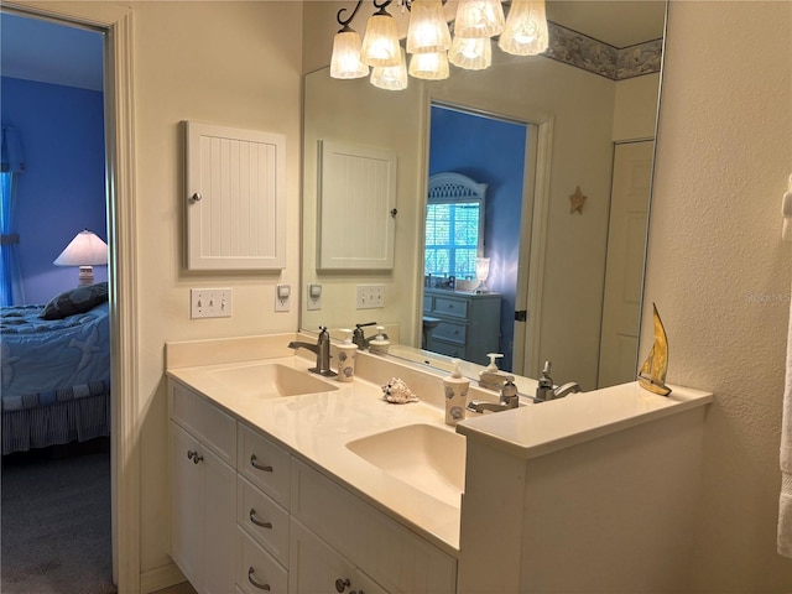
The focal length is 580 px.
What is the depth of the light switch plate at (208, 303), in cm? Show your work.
Edge pixels: (190, 303), (232, 303)
Real size ≈ 16.3 cm
Size in the image = 232 − 190 = 42 px
Depth = focal length × real size / size in the image = 580 × 16.3 / 42 = 225.1 cm
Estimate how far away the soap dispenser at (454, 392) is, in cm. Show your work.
Edge pixels: (456, 359), (456, 425)
Real size ≈ 17.9 cm
Size in the image = 425 − 359 = 66 px
Depth = focal length × real size / size in the image = 580 × 17.9 / 66 = 157.3 cm
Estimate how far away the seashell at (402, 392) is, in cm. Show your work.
Edge pixels: (382, 397), (418, 397)
Real size ≈ 11.2 cm
Size in the image = 418 − 382 = 36 px
Depth = focal length × real size / size in the image = 580 × 11.2 / 36 = 180.4 cm
